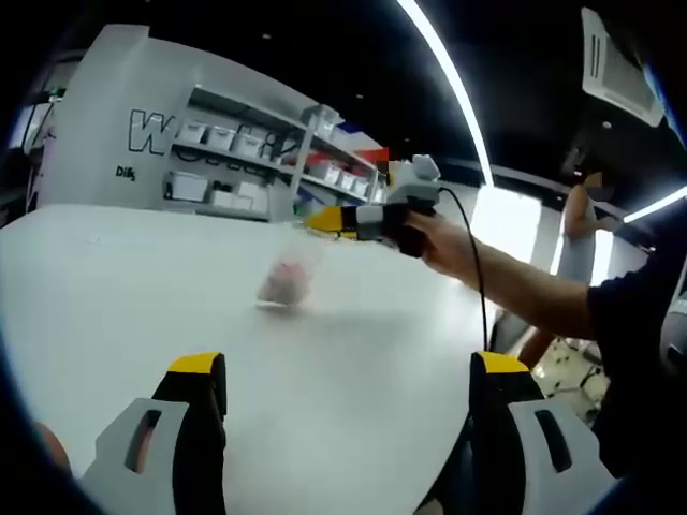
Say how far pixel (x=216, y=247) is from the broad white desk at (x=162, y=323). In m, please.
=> roughly 0.382 m
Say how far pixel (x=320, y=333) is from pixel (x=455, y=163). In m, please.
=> roughly 5.593 m
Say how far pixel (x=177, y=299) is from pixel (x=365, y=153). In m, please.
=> roughly 4.130 m
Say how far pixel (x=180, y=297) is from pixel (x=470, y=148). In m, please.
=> roughly 4.945 m
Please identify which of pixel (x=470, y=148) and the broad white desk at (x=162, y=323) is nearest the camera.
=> The broad white desk at (x=162, y=323) is closest.
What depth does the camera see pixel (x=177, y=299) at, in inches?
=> It's roughly 9.3 in from the lens.
